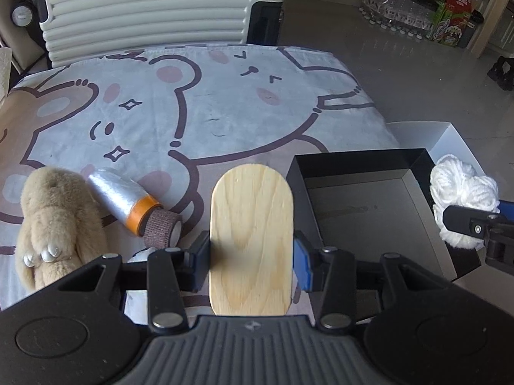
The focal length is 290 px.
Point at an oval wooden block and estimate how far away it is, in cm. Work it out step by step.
Location: (251, 236)
Edges: (210, 239), (292, 240)
Size in the image = sqrt((292 - 210)**2 + (240 - 239)**2) = 82 px
Real size ~ 4.2 cm
Depth = focal length * real size / size in the image = 290 * 4.2 / 82 = 14.9 cm
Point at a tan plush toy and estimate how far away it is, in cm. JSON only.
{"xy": [54, 220], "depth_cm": 21.5}
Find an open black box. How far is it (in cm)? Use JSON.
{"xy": [367, 217], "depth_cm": 34.0}
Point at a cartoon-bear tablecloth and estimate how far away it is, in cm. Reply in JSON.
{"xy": [195, 106], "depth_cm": 42.5}
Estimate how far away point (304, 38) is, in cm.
99.2
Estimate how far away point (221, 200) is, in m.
0.144
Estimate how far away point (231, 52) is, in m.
0.516
